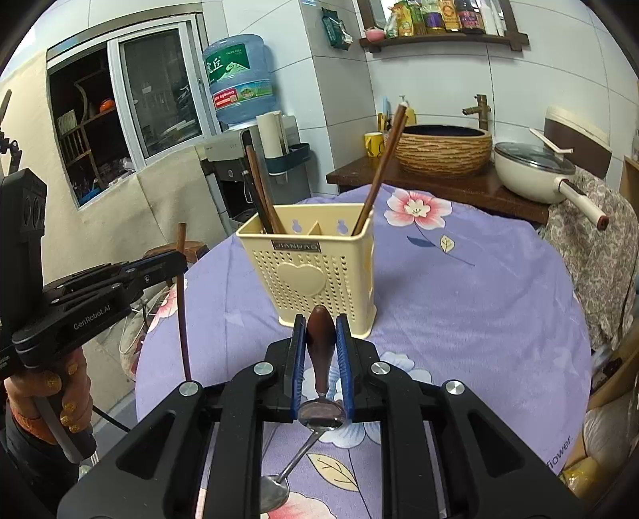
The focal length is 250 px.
(1) Give the 3D distance separating the spoon located at x=320, y=343 and the point at x=259, y=221. I need it in cm. Leave out the unit.
Solution: 22.0
(2) What's the as-the-crow-flies distance from the holder located at x=316, y=272 to the point at x=332, y=221? I need it in cm. Leave out the unit.
Solution: 7.0
(3) Depth of the spoon located at x=320, y=343 from the viewer? I need it in cm. Leave out the unit.
Solution: 11.3
(4) How far is the holder located at x=316, y=272 from where the picture was taken? I need it in cm. Leave out the unit.
Solution: 25.1
